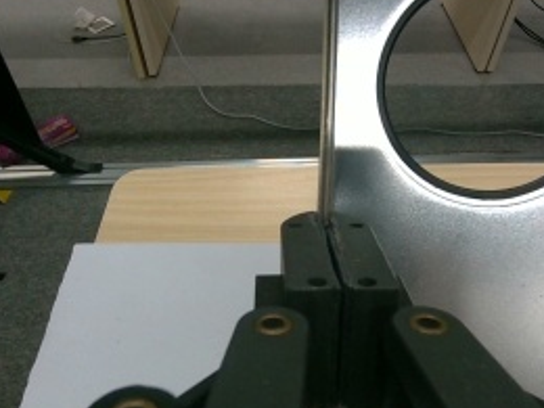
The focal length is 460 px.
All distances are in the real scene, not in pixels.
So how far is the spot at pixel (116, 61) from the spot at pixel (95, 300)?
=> Taking depth into account, the spot at pixel (116, 61) and the spot at pixel (95, 300) are 1.61 meters apart.
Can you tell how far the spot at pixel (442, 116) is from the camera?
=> The image puts the spot at pixel (442, 116) at a depth of 1.44 meters.
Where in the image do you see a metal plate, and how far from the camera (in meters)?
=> (511, 229), 0.11 meters
